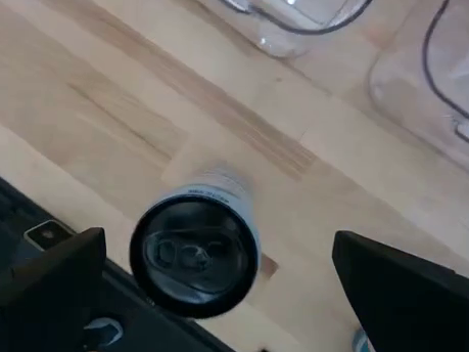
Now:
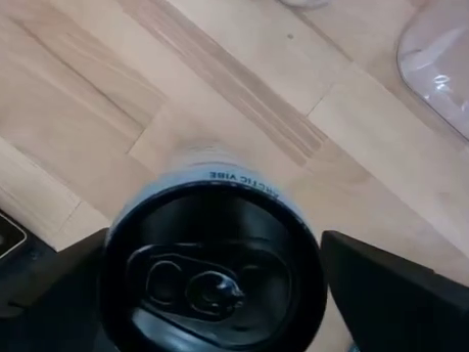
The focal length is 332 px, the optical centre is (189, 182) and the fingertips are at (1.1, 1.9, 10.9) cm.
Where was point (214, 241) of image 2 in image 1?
[193, 228]
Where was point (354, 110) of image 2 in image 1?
[336, 133]
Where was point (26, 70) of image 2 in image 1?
[81, 121]
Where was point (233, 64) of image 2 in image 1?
[235, 105]
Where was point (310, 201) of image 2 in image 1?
[307, 208]
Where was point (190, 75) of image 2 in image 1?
[202, 115]
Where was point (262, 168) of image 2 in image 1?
[264, 184]
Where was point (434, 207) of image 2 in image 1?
[417, 209]
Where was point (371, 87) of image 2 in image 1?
[349, 113]
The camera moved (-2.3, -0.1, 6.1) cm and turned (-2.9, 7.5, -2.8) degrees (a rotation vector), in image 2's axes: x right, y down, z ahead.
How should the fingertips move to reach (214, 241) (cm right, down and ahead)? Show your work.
Match in image 1: (193, 228)
Lens distortion: small
Without the rotation = (193, 228) rotated by (2.9, -7.5, 2.8) degrees = (148, 210)
Disparity in x = 148 - 214 = -66 px
Pixels from centre = 148 - 189 = -41 px
Depth = (focal length · move right - pixels from centre · move ahead) / disparity = (332 · (-2.3) - (-41) · 6.1) / (-66) = (-763.6 - (-250.1)) / (-66) = -513.5 / (-66) = 7.8 cm
Right of the camera = (x - centre x) · depth / focal length = (214 - 189) · 7.8 / 332 = 0.6 cm
Down from the camera = (y - centre y) · depth / focal length = (241 - 182) · 7.8 / 332 = 1.4 cm
From the fingertips = (right, down, depth) - fingertips = (0.6, 1.4, 7.8) - (1.1, 1.9, 10.9) = (-0.5, -0.5, -3.1) cm
Between the fingers? maybe
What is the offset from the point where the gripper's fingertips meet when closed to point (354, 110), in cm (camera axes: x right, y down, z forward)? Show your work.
Match in image 1: (336, 133)
Lens distortion: small
Without the rotation = (336, 133) rotated by (2.9, -7.5, 2.8) degrees = (290, 124)
Disparity in x = 290 - 354 = -64 px
Pixels from centre = 290 - 189 = 101 px
Depth = (focal length · move right - pixels from centre · move ahead) / disparity = (332 · (-2.3) - 101 · 6.1) / (-64) = (-763.6 - 616.1) / (-64) = -1379.7 / (-64) = 21.6 cm
Right of the camera = (x - centre x) · depth / focal length = (354 - 189) · 21.6 / 332 = 10.7 cm
Down from the camera = (y - centre y) · depth / focal length = (110 - 182) · 21.6 / 332 = -4.7 cm
From the fingertips = (right, down, depth) - fingertips = (10.7, -4.7, 21.6) - (1.1, 1.9, 10.9) = (9.6, -6.6, 10.7) cm
Between the fingers? no
